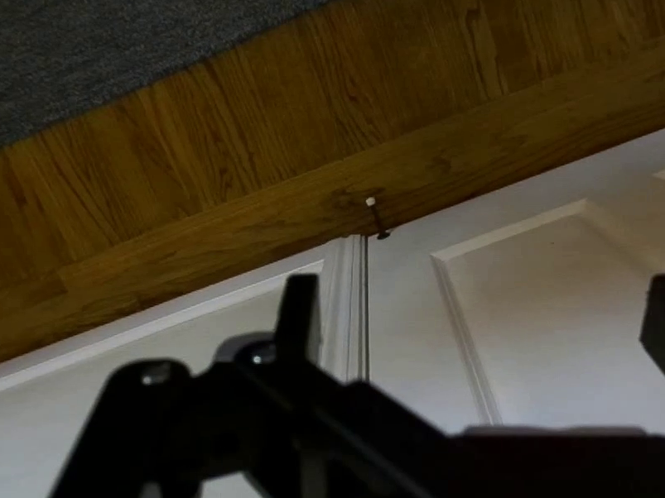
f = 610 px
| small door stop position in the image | (376,218) |
